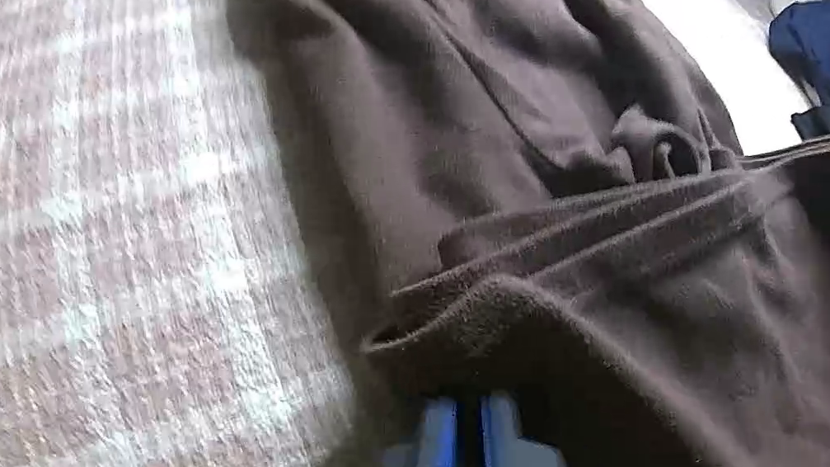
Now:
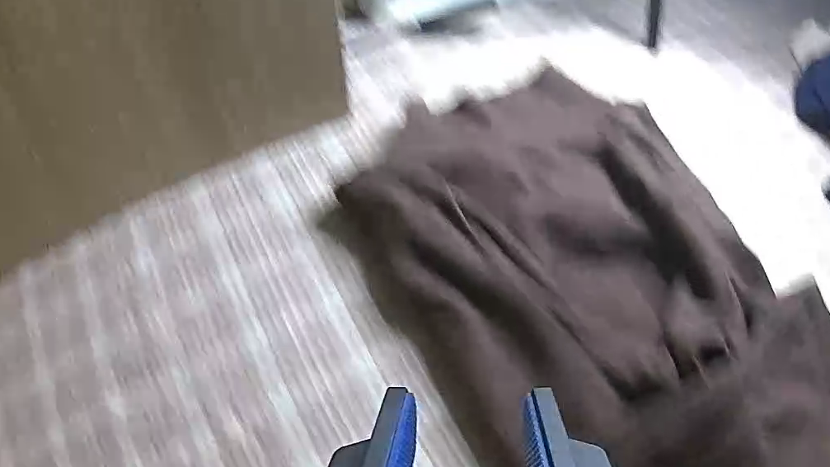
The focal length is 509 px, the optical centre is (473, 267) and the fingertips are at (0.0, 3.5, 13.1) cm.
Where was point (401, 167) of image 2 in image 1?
out of view
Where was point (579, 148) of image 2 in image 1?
out of view
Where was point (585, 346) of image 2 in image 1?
[503, 110]
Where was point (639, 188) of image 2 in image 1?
[593, 5]
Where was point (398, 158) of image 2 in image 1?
out of view
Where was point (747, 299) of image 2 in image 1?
[714, 142]
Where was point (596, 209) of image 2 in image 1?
[538, 2]
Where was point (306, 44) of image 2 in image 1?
out of view
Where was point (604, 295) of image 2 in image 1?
[534, 85]
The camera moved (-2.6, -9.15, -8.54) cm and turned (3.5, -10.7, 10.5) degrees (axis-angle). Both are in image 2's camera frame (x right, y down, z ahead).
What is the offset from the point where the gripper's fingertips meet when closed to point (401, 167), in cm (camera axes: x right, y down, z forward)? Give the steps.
In image 1: out of view, so can't triangulate
Estimated depth ≈ 30.5 cm
Right of the camera = (x − centre x) × depth / focal length = (401 − 473) × 30.5 / 509 = -4.3 cm
Down from the camera = (y − centre y) × depth / focal length = (167 − 267) × 30.5 / 509 = -6.0 cm
Offset = (right, down, depth) − fingertips = (-4.3, -6.0, 30.5) − (0.0, 3.5, 13.1) = (-4.3, -9.5, 17.4) cm
Between the fingers? no
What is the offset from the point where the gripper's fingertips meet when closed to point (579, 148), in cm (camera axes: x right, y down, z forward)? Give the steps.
In image 1: out of view, so can't triangulate
Estimated depth ≈ 35.1 cm
Right of the camera ≈ 7.6 cm
Down from the camera ≈ -8.5 cm
Offset = (right, down, depth) − fingertips = (7.6, -8.5, 35.1) − (0.0, 3.5, 13.1) = (7.6, -12.0, 22.0) cm
Between the fingers? no
